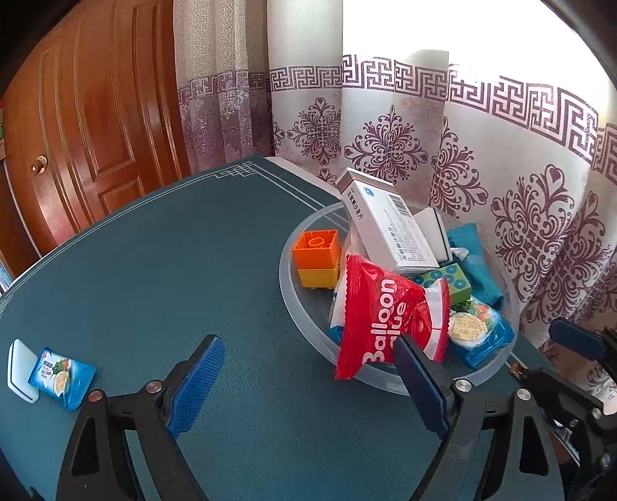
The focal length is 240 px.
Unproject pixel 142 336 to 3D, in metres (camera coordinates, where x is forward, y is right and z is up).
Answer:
(0.173, -0.154, -0.060)

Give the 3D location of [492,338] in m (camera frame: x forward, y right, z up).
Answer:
(0.124, 0.125, -0.046)

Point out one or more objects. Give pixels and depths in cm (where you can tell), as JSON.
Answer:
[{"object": "clear bowl", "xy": [287, 285]}, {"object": "red balloon-glue packet", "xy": [390, 316], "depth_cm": 12.0}]

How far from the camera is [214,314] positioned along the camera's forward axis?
0.641 feet

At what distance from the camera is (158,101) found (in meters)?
0.564

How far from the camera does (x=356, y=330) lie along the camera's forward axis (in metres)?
0.117

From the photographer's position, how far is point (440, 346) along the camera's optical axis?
117 mm

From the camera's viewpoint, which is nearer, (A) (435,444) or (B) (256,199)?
(A) (435,444)

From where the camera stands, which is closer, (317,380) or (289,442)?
(289,442)

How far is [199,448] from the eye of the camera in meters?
0.114

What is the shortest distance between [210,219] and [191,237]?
0.040 metres

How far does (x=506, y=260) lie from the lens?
186 mm

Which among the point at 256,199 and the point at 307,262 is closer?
the point at 307,262

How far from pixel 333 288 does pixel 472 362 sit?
120 millimetres

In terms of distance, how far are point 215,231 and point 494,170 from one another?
0.333 m

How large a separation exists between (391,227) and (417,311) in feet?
0.232

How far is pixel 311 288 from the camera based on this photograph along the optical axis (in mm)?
201

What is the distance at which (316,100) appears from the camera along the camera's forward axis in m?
0.371
